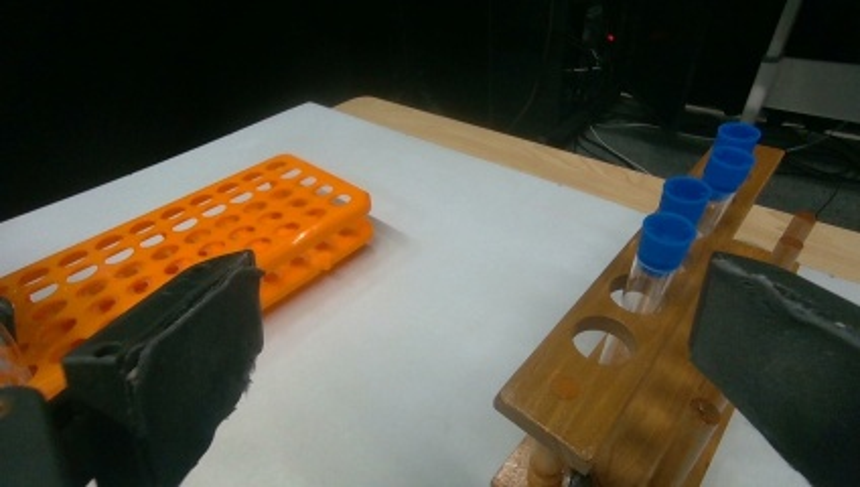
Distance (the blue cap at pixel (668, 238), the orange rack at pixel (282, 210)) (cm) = 26
